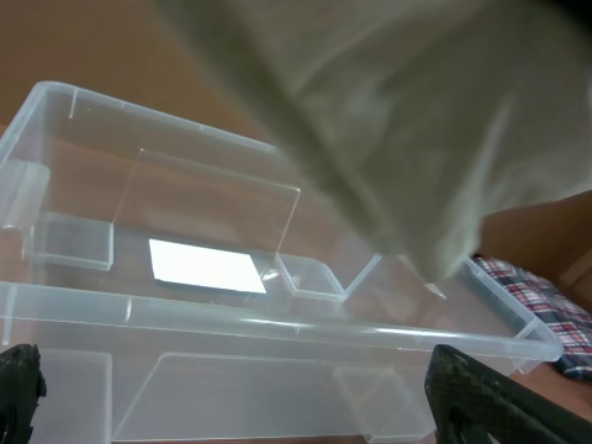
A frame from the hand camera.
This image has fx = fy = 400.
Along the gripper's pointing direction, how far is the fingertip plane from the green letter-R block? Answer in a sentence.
I can't see the green letter-R block here.

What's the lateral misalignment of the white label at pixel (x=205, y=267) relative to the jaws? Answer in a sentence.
It's 3.3 cm to the left.

